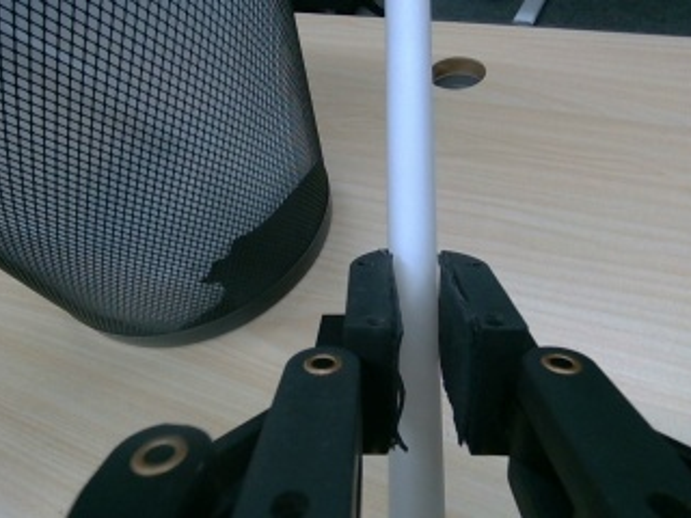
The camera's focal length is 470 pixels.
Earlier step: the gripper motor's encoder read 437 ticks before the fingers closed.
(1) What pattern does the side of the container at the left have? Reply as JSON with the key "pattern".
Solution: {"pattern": "mesh grid"}
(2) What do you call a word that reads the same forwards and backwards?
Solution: A word that reads the same both ways is called a palindrome.
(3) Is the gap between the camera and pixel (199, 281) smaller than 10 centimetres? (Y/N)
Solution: N
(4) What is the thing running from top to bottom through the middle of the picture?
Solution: A white rod
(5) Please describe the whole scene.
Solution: A black two-fingered gripper reaches in from the bottom of the picture, with a white rod between its fingers. A dark mesh container is on the left, on a light wood-grain surface. There is a round hole in the surface near the top.
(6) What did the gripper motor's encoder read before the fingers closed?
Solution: 437 ticks
